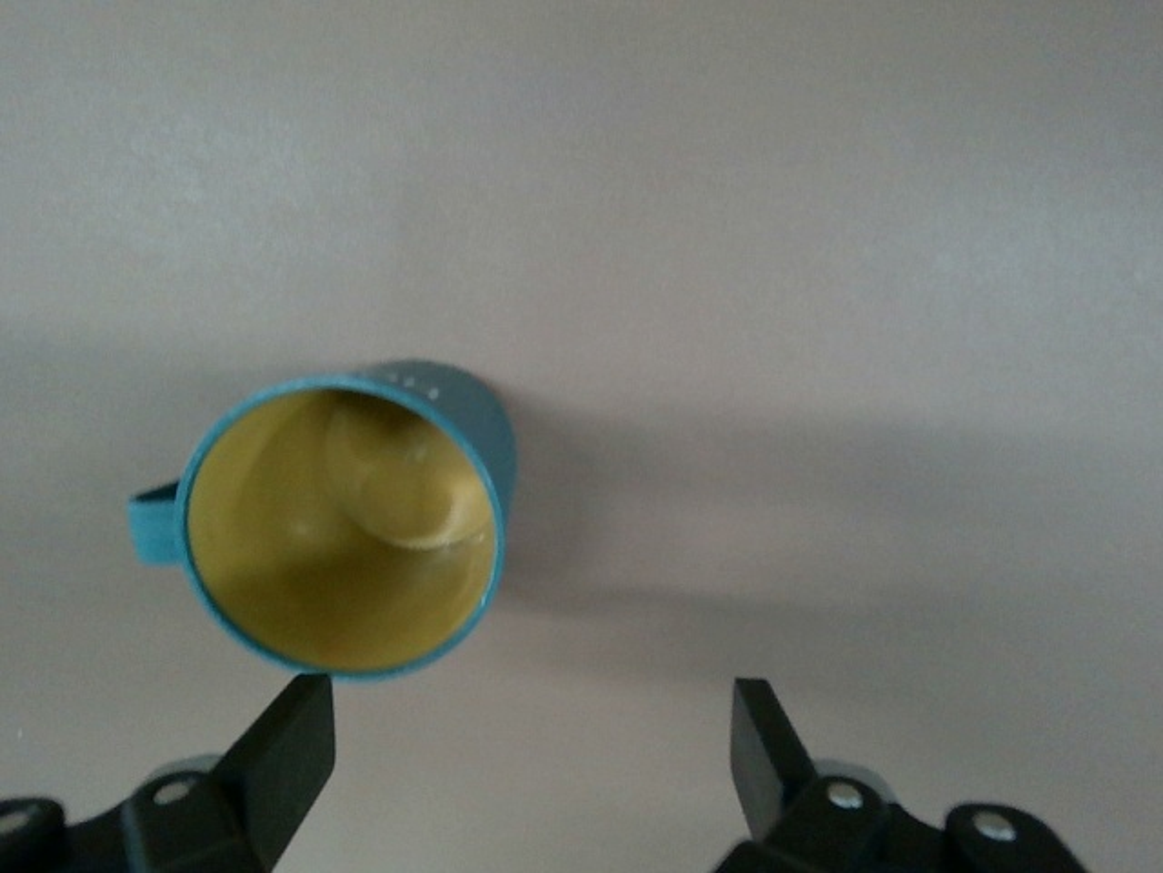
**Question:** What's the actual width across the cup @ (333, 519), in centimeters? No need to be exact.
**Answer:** approx. 11 centimeters

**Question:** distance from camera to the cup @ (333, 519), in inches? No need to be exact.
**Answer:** approx. 10 inches

